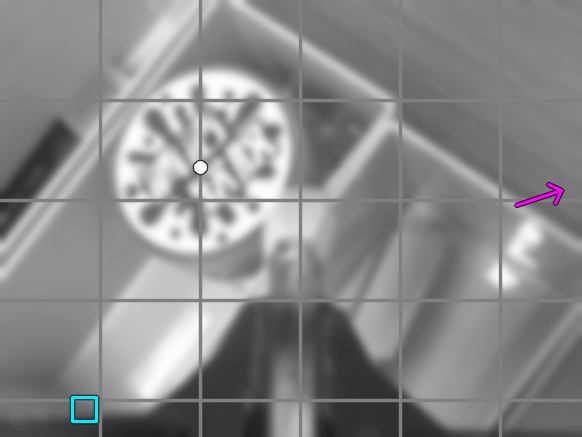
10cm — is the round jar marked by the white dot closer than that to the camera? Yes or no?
no

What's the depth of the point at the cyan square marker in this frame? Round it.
Around 28cm.

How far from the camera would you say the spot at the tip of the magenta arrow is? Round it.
Around 25cm.

